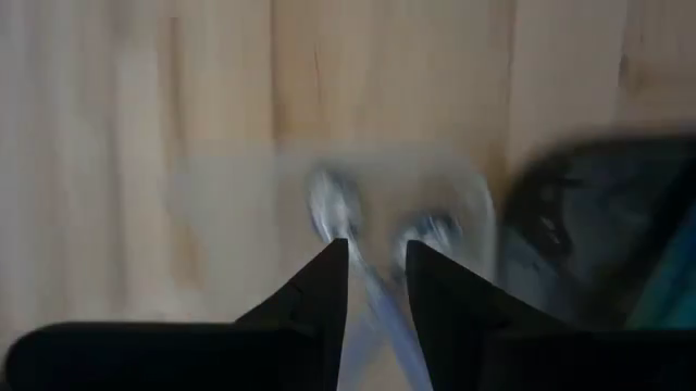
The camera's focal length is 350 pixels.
distance camera to the spot at [52, 118]:
0.28 m
Distance (the spot at [140, 19], the spot at [492, 58]):
0.23 m
camera depth of the spot at [429, 127]:
0.19 m
nearest pick (the spot at [492, 58], the spot at [164, 100]):
the spot at [492, 58]
